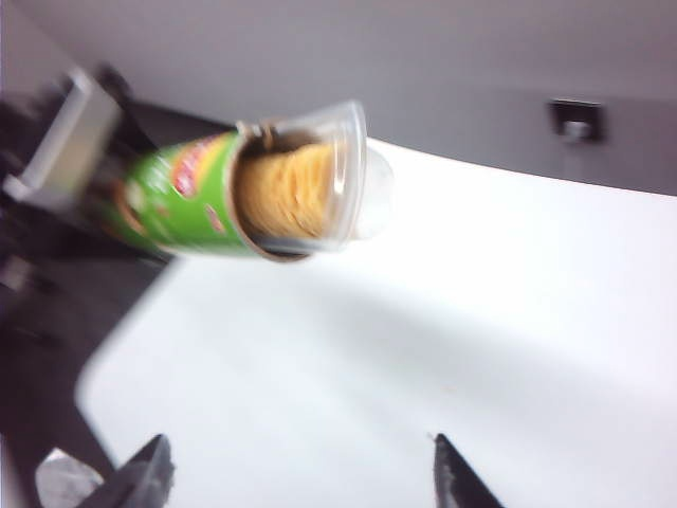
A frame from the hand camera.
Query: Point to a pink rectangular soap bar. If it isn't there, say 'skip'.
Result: skip
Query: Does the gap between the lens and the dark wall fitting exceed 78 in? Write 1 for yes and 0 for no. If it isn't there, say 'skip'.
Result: 0
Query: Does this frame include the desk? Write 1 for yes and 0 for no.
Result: 1
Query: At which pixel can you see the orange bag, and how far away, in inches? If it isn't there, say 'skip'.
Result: skip
